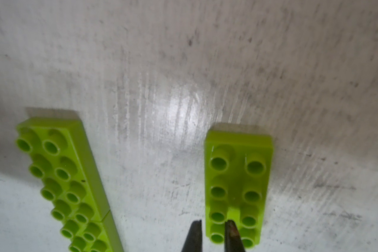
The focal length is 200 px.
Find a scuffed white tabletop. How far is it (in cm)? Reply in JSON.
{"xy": [232, 38], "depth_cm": 8.3}
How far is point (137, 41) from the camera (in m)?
0.088
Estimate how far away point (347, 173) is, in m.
0.103
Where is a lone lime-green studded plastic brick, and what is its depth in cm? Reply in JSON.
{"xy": [238, 187], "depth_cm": 9.8}
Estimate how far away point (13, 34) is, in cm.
9.3
